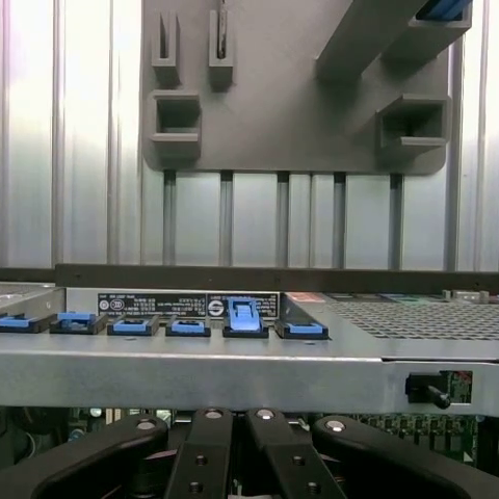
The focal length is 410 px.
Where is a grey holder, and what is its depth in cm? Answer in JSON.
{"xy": [413, 125], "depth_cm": 26.9}
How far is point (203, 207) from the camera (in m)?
0.289
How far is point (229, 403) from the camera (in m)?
0.120
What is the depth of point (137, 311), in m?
0.274
